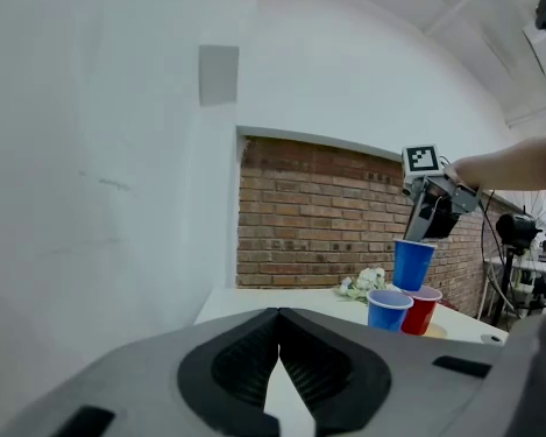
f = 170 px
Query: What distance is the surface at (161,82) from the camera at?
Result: About 32.5 centimetres
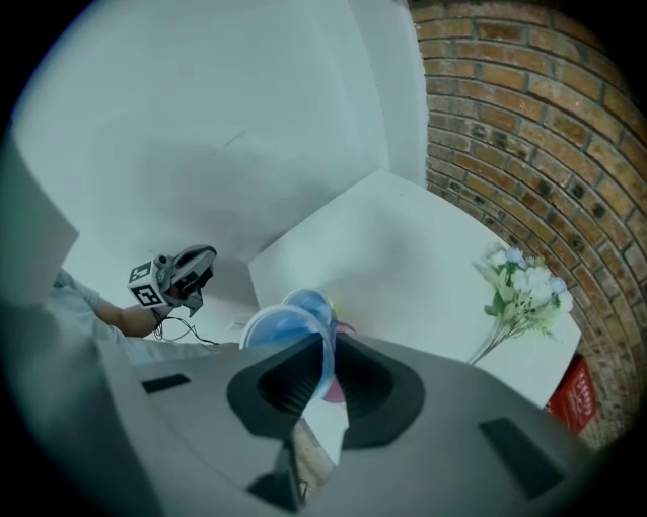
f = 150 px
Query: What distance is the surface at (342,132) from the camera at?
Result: About 45.0 centimetres
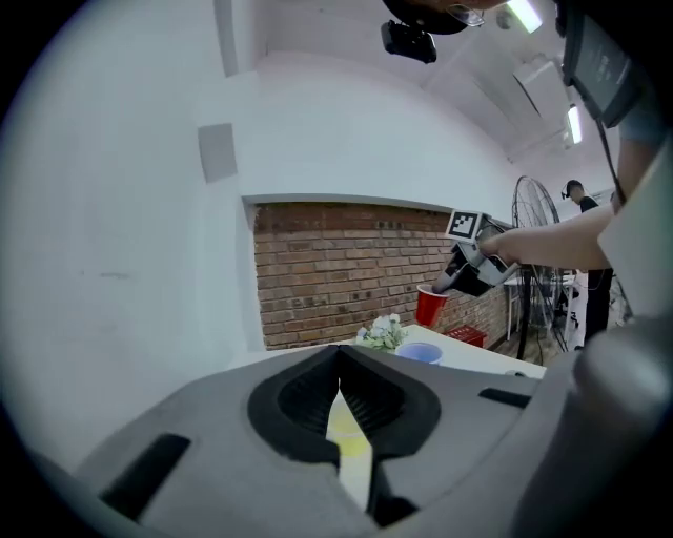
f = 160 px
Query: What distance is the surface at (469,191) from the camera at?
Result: About 101.6 centimetres
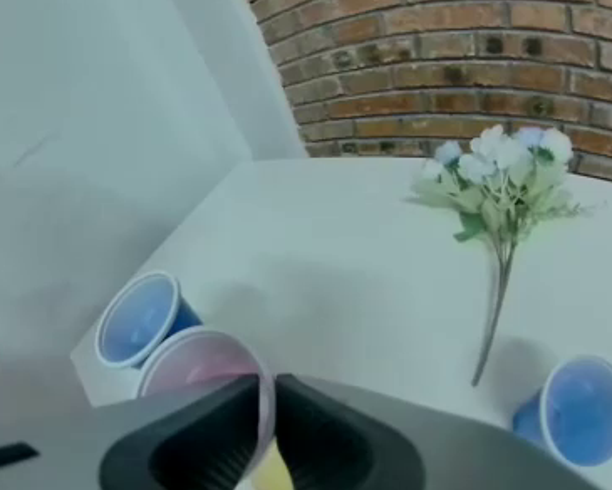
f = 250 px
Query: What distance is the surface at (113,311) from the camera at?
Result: About 15.4 centimetres
